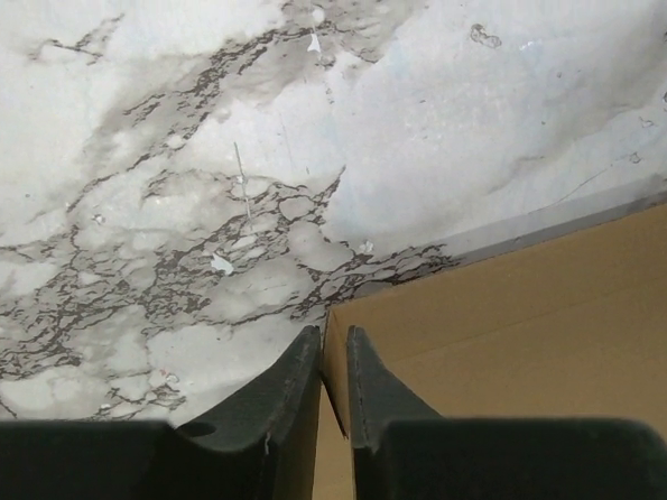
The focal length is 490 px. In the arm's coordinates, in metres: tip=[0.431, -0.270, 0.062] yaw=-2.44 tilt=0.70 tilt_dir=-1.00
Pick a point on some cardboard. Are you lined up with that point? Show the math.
Cardboard: pixel (638, 320)
Spot straight below the gripper: (326, 304)
Error right in the image ≈ 0.132 m
Error up in the image ≈ -0.011 m
Image right, in the arm's axes = (cos(yaw), sin(yaw)) = (cos(-2.44), sin(-2.44)) = (-0.764, -0.645)
Image up, in the arm's axes = (-sin(yaw), cos(yaw)) = (0.645, -0.764)
Move = error right × image right + error up × image up = 0.132 × (-0.764, -0.645) + (-0.011) × (0.645, -0.764) = (-0.108, -0.077) m
Goal = tip + move = (0.431, -0.270) + (-0.108, -0.077) = (0.323, -0.347) m
Distance to move = √((-0.108)² + (-0.077)²) = 0.133 m
Lined up (within 0.02 m)? 0.133 ≥ 0.02, so no
